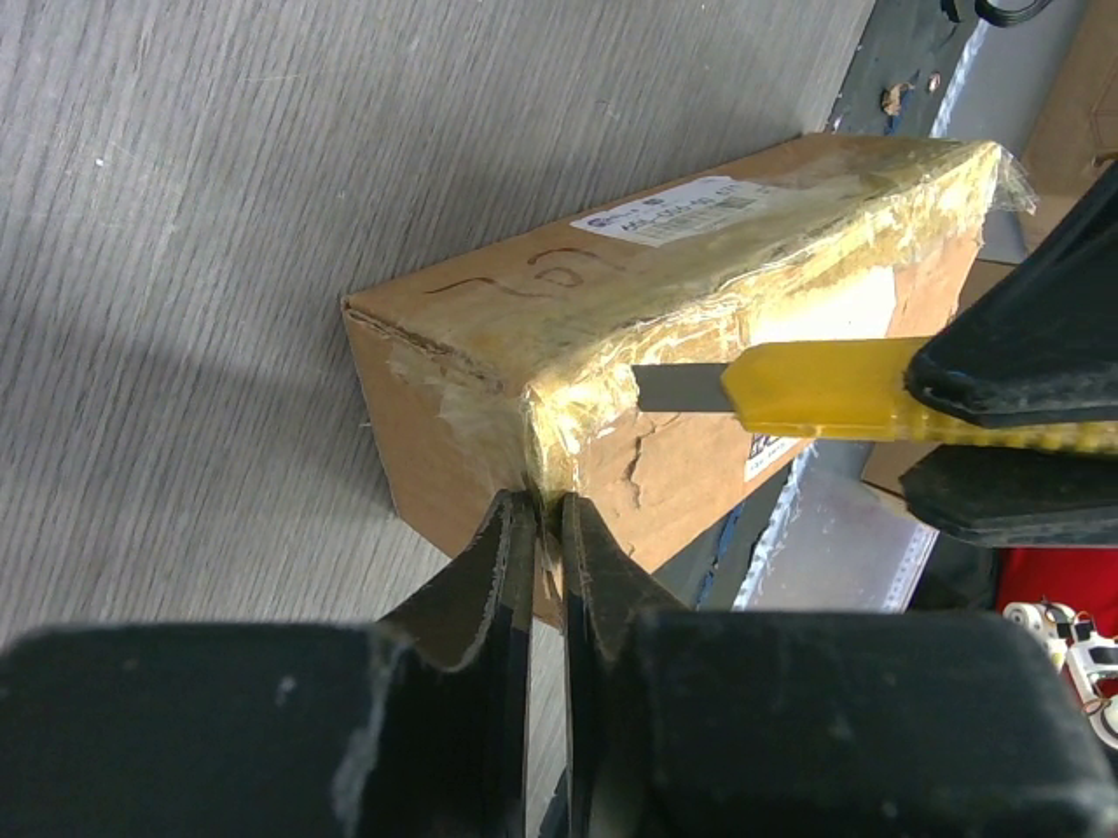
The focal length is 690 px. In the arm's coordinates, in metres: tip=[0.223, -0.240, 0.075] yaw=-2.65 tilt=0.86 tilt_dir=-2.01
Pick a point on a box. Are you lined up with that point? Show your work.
Box: at (495, 353)
Spot straight below the gripper: (388, 419)
Offset right in the image ≈ -0.007 m, ignoring height (the point only appears right of the landing spot because of the viewpoint)
Offset up in the image ≈ 0.036 m
Image right, in the arm's axes = (cos(yaw), sin(yaw)) = (cos(-2.65), sin(-2.65)) = (-0.882, -0.472)
Image up, in the arm's axes = (-sin(yaw), cos(yaw)) = (0.472, -0.882)
Move = offset right × image right + offset up × image up = -0.007 × (-0.882, -0.472) + 0.036 × (0.472, -0.882) = (0.023, -0.028) m
New position = tip + move = (0.223, -0.240) + (0.023, -0.028) = (0.246, -0.268) m
Length of the move = √(0.023² + (-0.028)²) = 0.036 m
Lined up (within 0.02 m)? 0.036 ≥ 0.02, so no
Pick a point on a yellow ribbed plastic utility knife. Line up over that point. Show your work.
Yellow ribbed plastic utility knife: at (813, 388)
Spot straight below the gripper: (388, 419)
Offset right in the image ≈ 0.007 m
Offset up in the image ≈ 0.041 m
Image right, in the arm's axes = (cos(yaw), sin(yaw)) = (cos(-2.65), sin(-2.65)) = (-0.882, -0.472)
Image up, in the arm's axes = (-sin(yaw), cos(yaw)) = (0.472, -0.882)
Move = offset right × image right + offset up × image up = 0.007 × (-0.882, -0.472) + 0.041 × (0.472, -0.882) = (0.013, -0.039) m
New position = tip + move = (0.223, -0.240) + (0.013, -0.039) = (0.236, -0.279) m
Length of the move = √(0.013² + (-0.039)²) = 0.041 m
Lined up already (within 0.02 m)? 0.041 ≥ 0.02, so no
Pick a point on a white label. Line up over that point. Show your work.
White label: at (704, 205)
Spot straight below the gripper: (388, 419)
Offset right in the image ≈ 0.098 m
Offset up in the image ≈ 0.054 m
Image right, in the arm's axes = (cos(yaw), sin(yaw)) = (cos(-2.65), sin(-2.65)) = (-0.882, -0.472)
Image up, in the arm's axes = (-sin(yaw), cos(yaw)) = (0.472, -0.882)
Move = offset right × image right + offset up × image up = 0.098 × (-0.882, -0.472) + 0.054 × (0.472, -0.882) = (-0.061, -0.094) m
New position = tip + move = (0.223, -0.240) + (-0.061, -0.094) = (0.162, -0.334) m
Length of the move = √((-0.061)² + (-0.094)²) = 0.112 m
Lined up already (within 0.02 m)? 0.112 ≥ 0.02, so no
